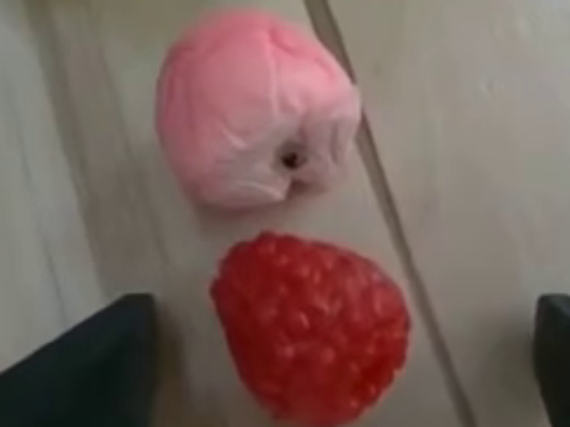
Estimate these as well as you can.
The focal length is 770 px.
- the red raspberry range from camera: 95 mm
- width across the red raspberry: 23 mm
